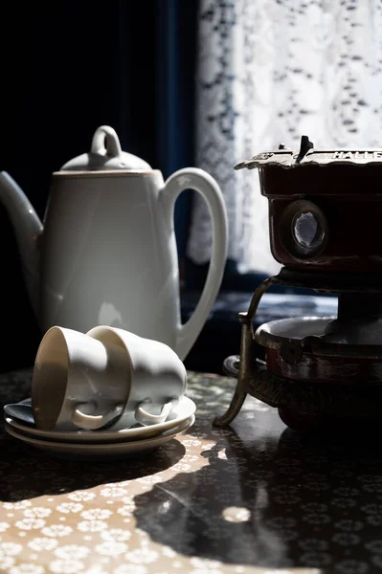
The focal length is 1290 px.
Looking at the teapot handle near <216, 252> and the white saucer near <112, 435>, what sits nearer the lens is the white saucer.
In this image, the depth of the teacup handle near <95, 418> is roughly 1.033 m.
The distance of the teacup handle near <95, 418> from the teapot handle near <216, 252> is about 0.264 m.
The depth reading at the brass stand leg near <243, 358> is 1.151 m.
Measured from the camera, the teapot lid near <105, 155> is 1.233 m away.
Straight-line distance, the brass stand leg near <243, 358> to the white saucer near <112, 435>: 0.163 m.
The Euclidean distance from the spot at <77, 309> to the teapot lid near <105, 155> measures 0.150 m.
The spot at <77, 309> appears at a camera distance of 1.215 m.
